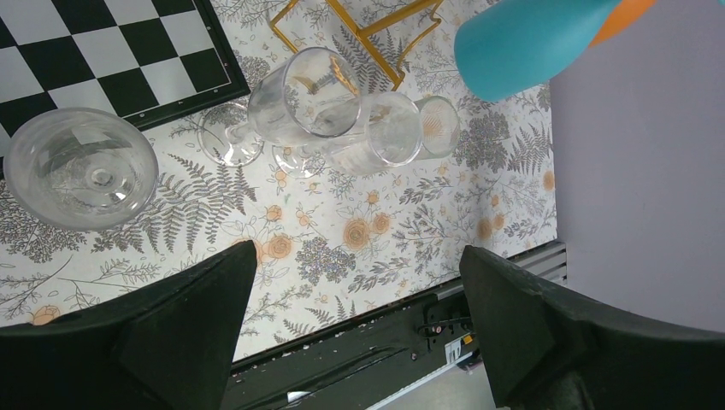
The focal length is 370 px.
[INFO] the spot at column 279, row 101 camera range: 21.0 cm
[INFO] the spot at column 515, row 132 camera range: 66.9 cm
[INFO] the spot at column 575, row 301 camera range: 8.6 cm
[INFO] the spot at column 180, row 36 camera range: 34.2 cm
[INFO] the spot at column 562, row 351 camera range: 7.6 cm
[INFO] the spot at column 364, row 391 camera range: 49.9 cm
